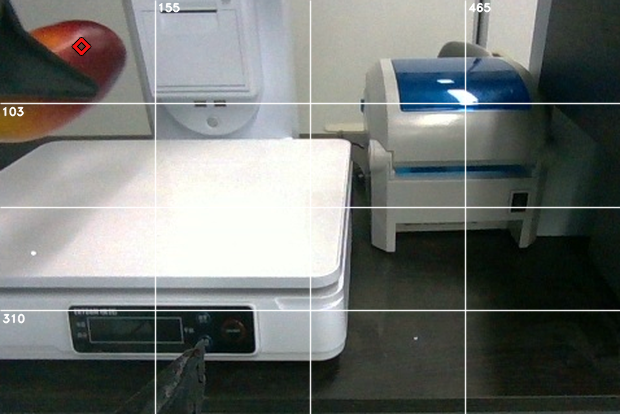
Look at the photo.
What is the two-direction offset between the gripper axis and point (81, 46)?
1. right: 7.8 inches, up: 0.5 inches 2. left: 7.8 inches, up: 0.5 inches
2
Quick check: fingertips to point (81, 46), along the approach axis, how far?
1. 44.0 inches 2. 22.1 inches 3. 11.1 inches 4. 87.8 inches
3
